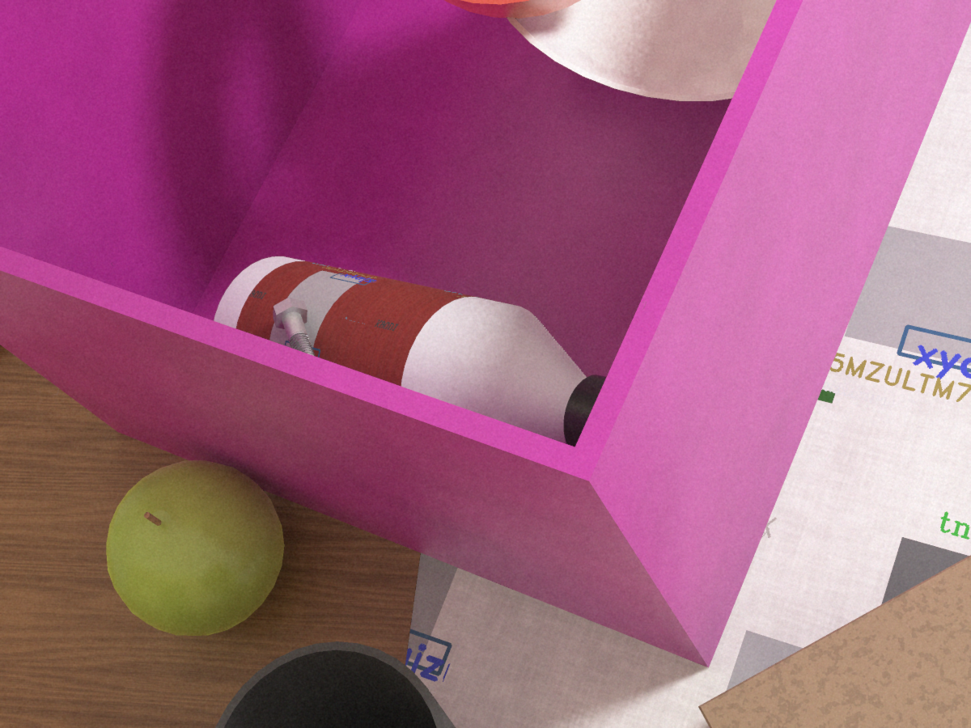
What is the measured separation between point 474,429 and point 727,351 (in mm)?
107

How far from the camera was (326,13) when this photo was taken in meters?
0.751

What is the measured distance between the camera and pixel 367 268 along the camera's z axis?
709 mm

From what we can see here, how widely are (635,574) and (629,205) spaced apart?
0.241 metres

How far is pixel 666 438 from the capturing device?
0.452 m

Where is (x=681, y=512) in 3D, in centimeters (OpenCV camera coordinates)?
(6.4, 4.8, 49.1)

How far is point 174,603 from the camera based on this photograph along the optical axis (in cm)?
60.7

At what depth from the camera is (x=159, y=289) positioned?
69.7cm

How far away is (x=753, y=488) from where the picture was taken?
57.1 centimetres

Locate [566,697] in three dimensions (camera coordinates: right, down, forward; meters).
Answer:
(0.032, 0.133, 0.605)

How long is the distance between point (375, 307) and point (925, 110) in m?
0.252

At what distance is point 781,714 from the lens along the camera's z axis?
0.546 meters

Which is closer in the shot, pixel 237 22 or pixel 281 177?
pixel 237 22

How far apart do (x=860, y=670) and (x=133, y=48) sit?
0.382 m

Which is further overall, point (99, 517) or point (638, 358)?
point (99, 517)

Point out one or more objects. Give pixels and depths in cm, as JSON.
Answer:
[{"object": "bolt", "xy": [294, 323], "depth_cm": 59.2}]

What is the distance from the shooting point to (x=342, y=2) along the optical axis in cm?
76.1

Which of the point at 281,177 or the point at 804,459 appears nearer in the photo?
the point at 804,459
